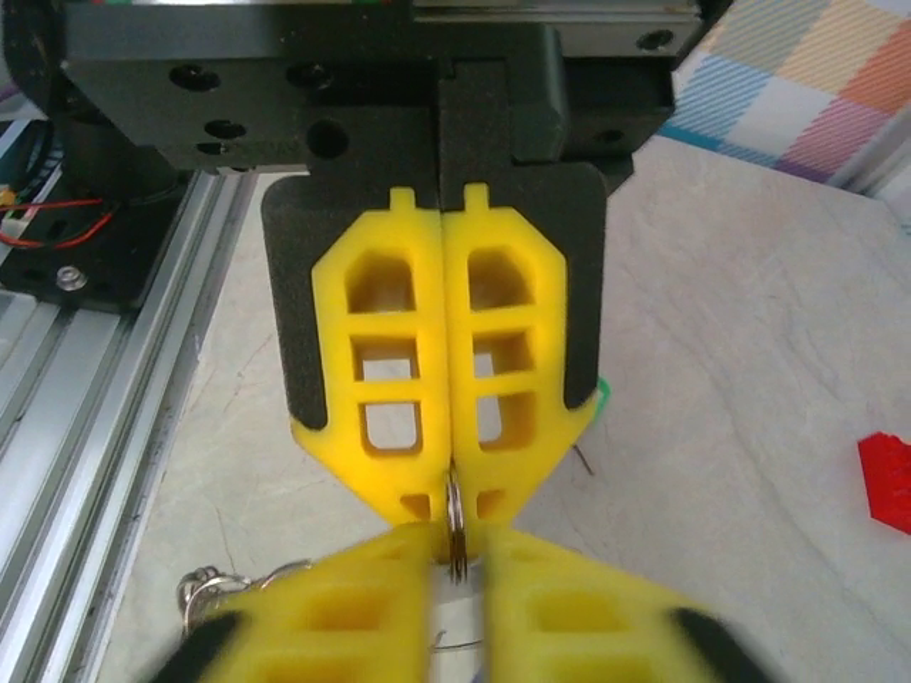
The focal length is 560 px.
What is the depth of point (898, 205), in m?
0.679
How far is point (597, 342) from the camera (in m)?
0.094
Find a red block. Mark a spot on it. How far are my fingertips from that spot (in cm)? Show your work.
Where the fingertips would meet: at (457, 554), depth ≈ 9.3 cm
Red block: at (884, 451), depth ≈ 39.4 cm
Ahead = object depth − fingertip depth = 39.4 − 9.3 = 30.1 cm
Right of the fingertips ≈ 30.8 cm
Down from the fingertips ≈ 4.2 cm
Straight-line distance = √(ahead² + right² + down²) = √(30.1² + 30.8² + 4.2²) = 43.3 cm
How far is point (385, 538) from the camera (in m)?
0.084
